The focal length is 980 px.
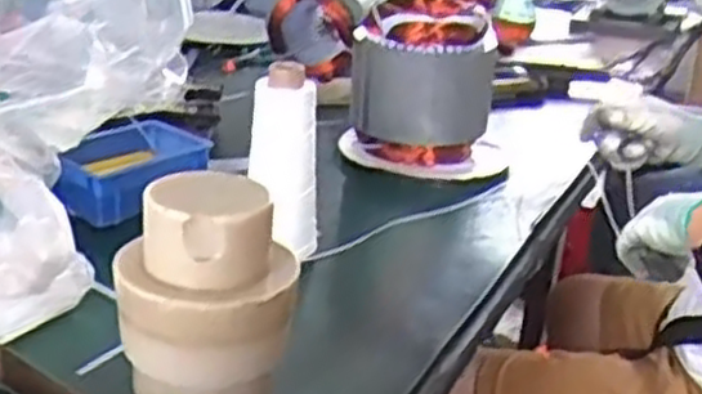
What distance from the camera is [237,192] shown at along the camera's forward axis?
60.3 centimetres

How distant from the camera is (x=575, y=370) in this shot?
1.127m

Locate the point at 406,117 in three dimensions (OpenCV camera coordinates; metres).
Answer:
(0.061, -0.087, 1.079)

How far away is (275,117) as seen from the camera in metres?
0.846

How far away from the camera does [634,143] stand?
111.4 cm

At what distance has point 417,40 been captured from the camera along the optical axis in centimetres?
105.9

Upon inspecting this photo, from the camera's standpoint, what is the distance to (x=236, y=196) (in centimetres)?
60.0

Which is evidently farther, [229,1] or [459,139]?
[229,1]

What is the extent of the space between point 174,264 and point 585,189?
677mm

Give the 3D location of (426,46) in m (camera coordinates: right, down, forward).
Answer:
(0.081, -0.161, 1.050)

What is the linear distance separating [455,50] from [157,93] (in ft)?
1.151

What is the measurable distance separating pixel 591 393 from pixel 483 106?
345 millimetres

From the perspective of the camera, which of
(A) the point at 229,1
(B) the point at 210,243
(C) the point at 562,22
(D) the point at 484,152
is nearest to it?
(B) the point at 210,243

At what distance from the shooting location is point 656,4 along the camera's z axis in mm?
2153

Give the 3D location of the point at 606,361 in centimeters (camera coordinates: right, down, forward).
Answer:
(29.8, 19.2, 113.6)

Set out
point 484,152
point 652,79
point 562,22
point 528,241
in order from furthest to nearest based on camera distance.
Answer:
point 562,22, point 652,79, point 484,152, point 528,241

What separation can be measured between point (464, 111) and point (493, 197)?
109 millimetres

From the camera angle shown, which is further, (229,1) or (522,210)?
(229,1)

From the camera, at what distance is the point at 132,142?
1.038 m

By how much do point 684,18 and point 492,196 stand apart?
1378 millimetres

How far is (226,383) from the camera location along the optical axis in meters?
0.602

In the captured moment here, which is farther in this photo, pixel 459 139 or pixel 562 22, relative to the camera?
pixel 562 22

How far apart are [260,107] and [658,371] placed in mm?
528
